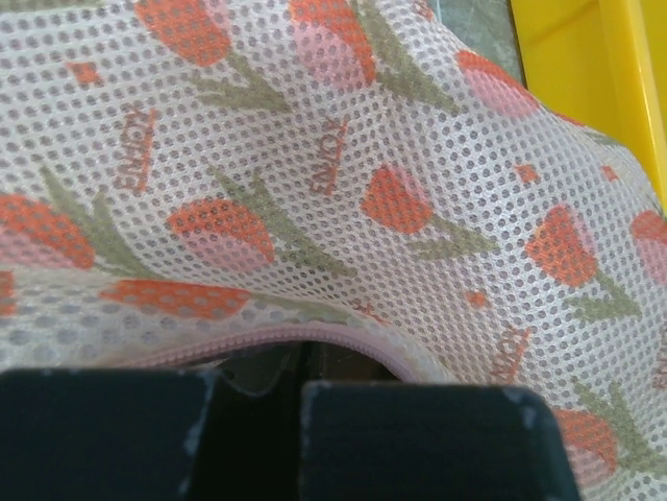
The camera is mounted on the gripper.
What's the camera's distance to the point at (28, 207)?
9.8 cm.
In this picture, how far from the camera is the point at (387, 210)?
12.0 cm.
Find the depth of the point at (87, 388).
3.3 cm.
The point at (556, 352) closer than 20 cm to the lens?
Yes.
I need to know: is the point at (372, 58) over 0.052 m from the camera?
Yes.
